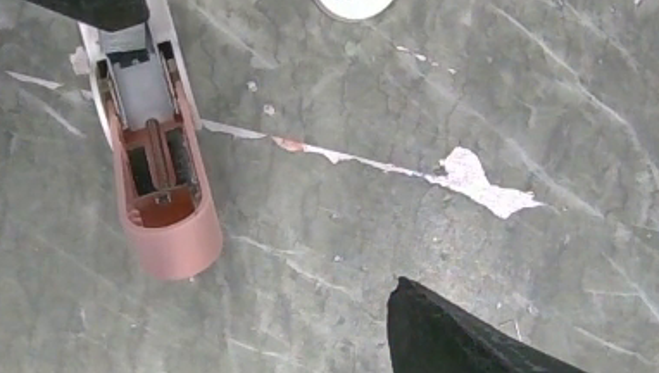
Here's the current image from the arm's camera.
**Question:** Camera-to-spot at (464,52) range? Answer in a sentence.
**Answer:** The depth is 9.6 inches.

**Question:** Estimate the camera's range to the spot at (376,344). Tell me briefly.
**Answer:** Approximately 9.8 inches.

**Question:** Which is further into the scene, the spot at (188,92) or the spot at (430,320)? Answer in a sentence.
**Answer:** I think the spot at (188,92).

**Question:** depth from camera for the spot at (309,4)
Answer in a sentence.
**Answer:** The camera is 9.2 inches from the spot at (309,4).

